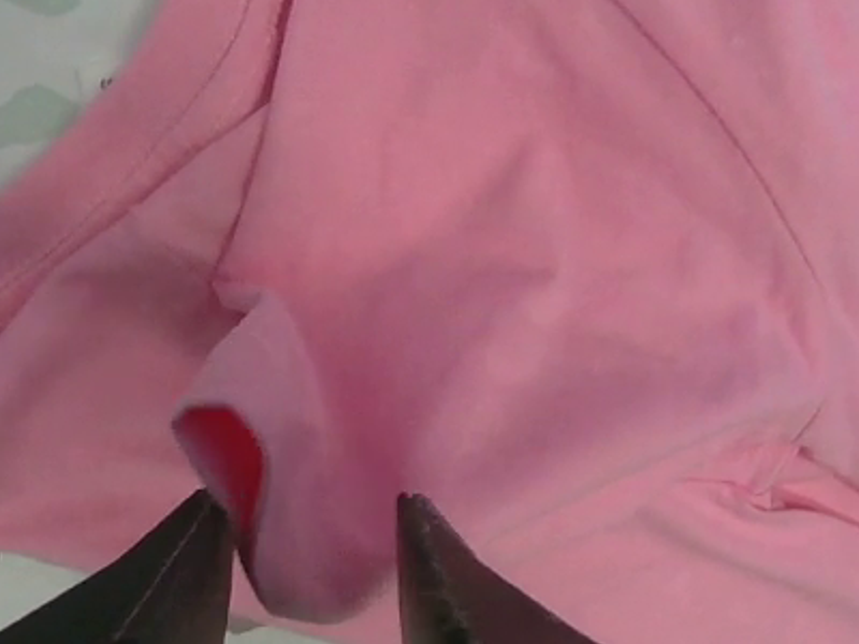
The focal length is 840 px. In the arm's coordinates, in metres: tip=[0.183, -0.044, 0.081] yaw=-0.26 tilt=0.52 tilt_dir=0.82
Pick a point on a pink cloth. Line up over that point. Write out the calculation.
Pink cloth: pixel (537, 187)
Spot straight below the gripper: (281, 436)
Error right in the picture ≈ 0.070 m
Error up in the picture ≈ 0.044 m
Picture right, in the arm's axes = (cos(yaw), sin(yaw)) = (cos(-0.26), sin(-0.26)) = (0.966, -0.257)
Picture up, in the arm's axes = (-sin(yaw), cos(yaw)) = (0.257, 0.966)
Move = error right · picture right + error up · picture up = 0.070 · (0.966, -0.257) + 0.044 · (0.257, 0.966) = (0.079, 0.025) m
New position = tip + move = (0.183, -0.044) + (0.079, 0.025) = (0.262, -0.019) m
Distance to move = √(0.079² + 0.025²) = 0.083 m
Already lined up (within 0.02 m)? 0.083 ≥ 0.02, so no
